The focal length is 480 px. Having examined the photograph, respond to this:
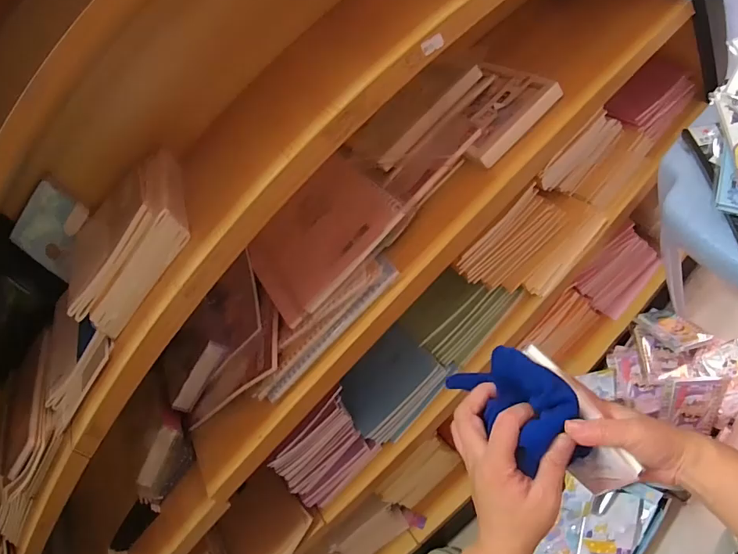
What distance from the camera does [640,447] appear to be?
283 millimetres

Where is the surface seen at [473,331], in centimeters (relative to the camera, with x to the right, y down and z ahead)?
(14.7, 7.7, 67.0)

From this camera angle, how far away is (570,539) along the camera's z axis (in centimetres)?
69.8

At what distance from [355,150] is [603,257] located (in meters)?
0.482

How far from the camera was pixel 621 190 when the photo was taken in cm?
62.9

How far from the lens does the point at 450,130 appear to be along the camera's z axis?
56.4 centimetres

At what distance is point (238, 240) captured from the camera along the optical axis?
393 mm

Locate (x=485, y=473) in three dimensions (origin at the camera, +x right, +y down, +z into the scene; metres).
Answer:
(0.076, 0.143, 0.321)

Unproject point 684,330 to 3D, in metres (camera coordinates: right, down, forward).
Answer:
(0.536, 0.105, 0.701)

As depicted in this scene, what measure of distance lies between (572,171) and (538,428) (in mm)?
453

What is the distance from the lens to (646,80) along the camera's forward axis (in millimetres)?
640

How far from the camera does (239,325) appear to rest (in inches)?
23.57

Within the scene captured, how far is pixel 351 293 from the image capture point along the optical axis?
52.2 centimetres

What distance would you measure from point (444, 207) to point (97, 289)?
1.244ft

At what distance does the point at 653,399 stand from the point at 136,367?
2.419ft

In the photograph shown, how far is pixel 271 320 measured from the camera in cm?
57.1

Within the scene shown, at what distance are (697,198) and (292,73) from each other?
497 mm
